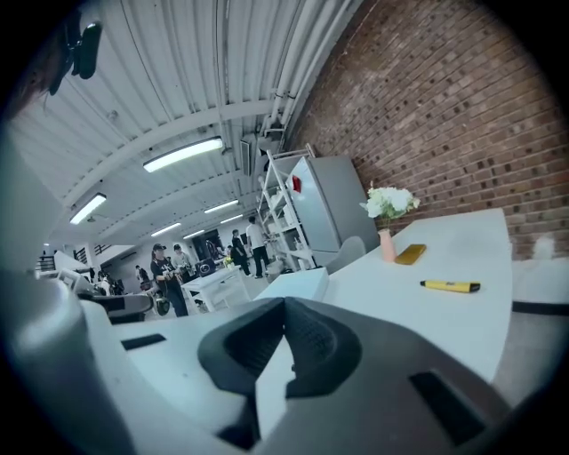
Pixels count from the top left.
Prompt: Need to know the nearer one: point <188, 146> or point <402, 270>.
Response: point <402, 270>

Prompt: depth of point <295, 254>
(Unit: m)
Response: 2.10

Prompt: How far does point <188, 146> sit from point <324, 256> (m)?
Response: 2.22

